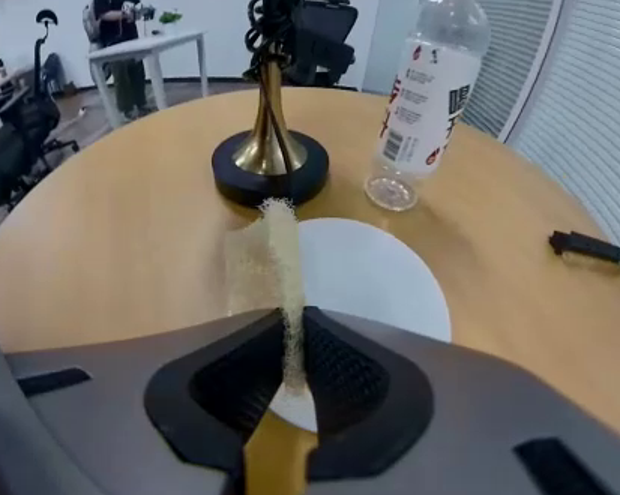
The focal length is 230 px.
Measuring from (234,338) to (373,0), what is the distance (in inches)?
121.59

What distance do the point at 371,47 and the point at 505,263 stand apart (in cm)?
285.3

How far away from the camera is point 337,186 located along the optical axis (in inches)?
9.82

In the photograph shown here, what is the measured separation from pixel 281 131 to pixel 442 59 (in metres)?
0.153

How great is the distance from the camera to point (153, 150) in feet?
0.820

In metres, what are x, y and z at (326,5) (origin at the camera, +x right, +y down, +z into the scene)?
(0.140, -1.623, 1.004)

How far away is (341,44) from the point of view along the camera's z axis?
0.137m

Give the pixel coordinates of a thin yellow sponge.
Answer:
[273, 257]

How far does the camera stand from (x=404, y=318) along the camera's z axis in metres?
0.162

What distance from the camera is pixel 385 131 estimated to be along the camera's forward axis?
0.596ft

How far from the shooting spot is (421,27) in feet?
0.348

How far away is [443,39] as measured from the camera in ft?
0.334

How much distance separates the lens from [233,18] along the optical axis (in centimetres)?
164.3

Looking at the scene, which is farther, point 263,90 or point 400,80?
point 263,90

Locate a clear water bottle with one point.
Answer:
(425, 92)

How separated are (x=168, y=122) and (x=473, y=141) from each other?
597 millimetres

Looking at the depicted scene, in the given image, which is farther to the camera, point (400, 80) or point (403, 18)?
point (403, 18)

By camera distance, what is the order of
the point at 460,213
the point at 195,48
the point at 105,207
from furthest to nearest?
the point at 195,48 → the point at 460,213 → the point at 105,207

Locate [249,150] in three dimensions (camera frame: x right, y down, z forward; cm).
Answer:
(-6.1, -9.7, 21.0)
